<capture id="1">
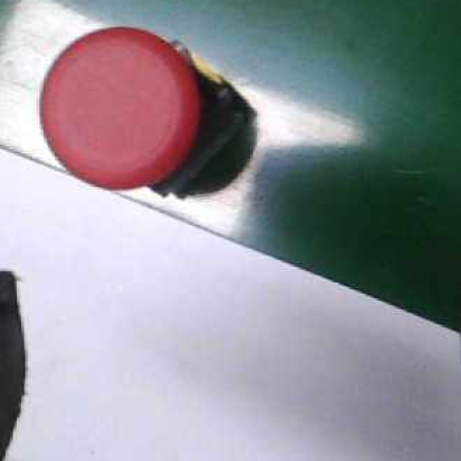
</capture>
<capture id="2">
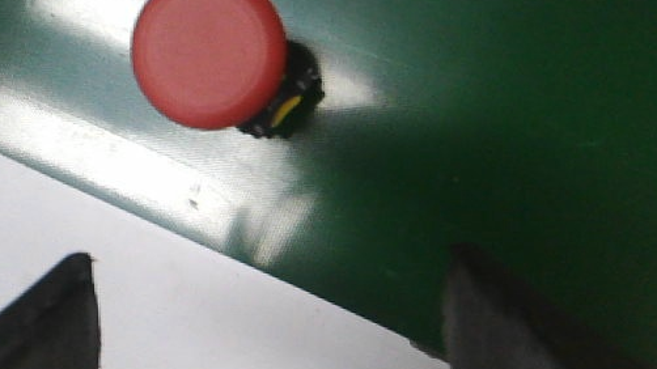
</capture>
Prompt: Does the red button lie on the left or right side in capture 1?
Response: Left.

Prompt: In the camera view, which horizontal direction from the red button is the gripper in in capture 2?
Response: Right.

